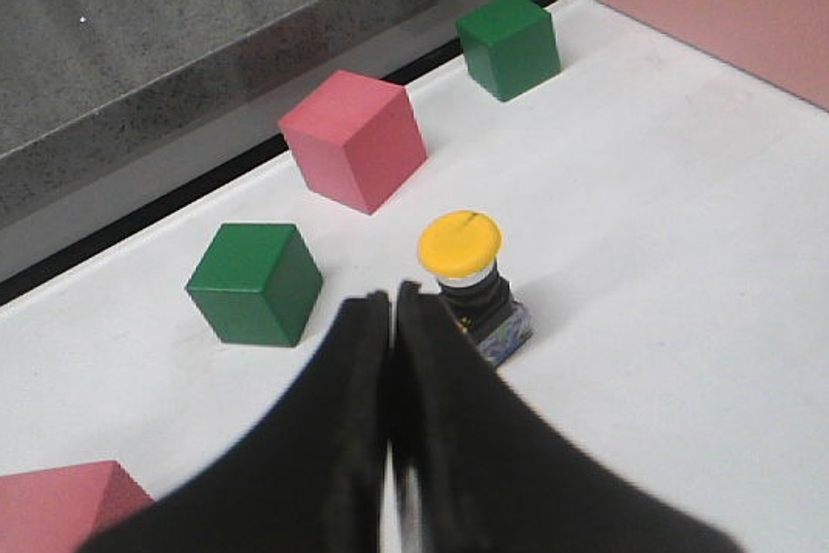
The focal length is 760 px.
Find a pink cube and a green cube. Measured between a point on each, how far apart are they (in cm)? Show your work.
Pink cube: pixel (352, 133), depth ≈ 44.9 cm
Green cube: pixel (257, 280), depth ≈ 39.4 cm
Offset in the image plane ≈ 9.2 cm
Depth offset = 44.9 - 39.4 = 5.5 cm
Total distance = √(offset in the image plane² + depth offset²) = √(9.2² + 5.5²) = 10.7 cm
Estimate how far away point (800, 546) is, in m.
0.273
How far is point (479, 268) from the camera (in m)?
0.325
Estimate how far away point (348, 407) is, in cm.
8.4
